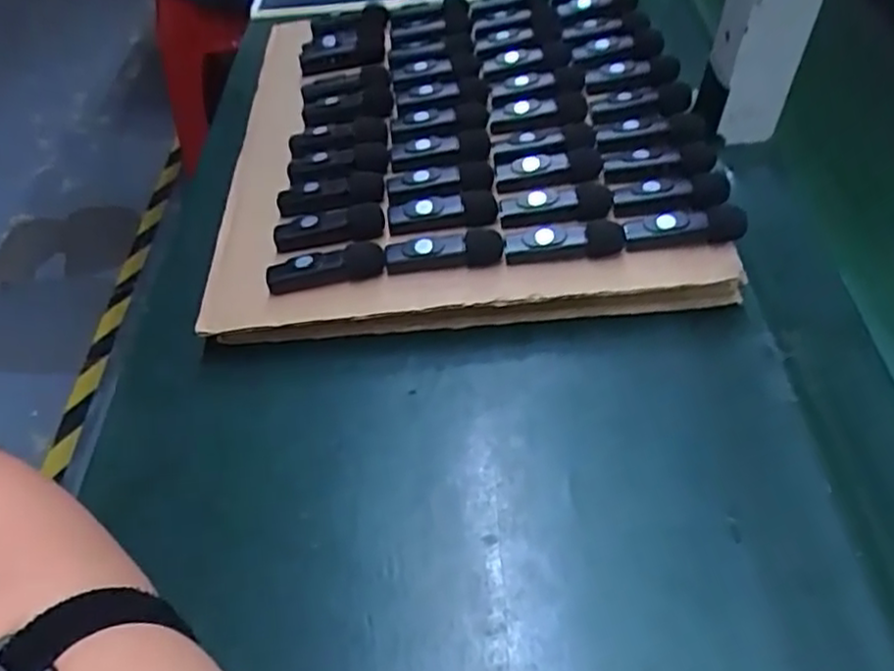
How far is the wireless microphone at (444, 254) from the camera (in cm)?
37.6
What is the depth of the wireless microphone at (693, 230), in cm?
37.0
